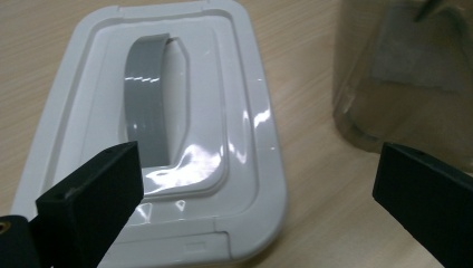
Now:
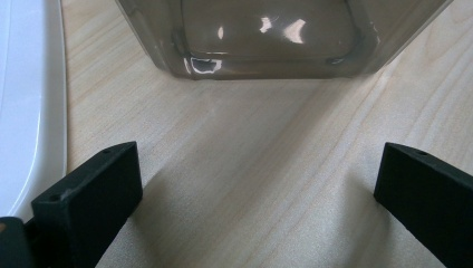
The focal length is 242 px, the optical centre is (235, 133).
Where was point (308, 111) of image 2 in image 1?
hidden
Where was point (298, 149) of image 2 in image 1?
hidden
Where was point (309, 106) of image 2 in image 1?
hidden
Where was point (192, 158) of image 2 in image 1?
[364, 207]
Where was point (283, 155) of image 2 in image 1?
hidden
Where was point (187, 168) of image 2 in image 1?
[362, 213]
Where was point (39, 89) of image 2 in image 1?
[274, 139]
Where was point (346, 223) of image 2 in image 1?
out of view
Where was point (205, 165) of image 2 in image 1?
[374, 214]
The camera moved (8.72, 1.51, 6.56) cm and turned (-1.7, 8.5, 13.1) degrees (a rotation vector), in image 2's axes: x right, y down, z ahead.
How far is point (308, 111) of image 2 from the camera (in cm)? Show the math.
Same point in image 1: hidden, so can't triangulate
Depth by eye ≈ 11.5 cm
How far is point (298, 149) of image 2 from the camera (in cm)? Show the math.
Same point in image 1: hidden, so can't triangulate
Depth by eye ≈ 10.6 cm
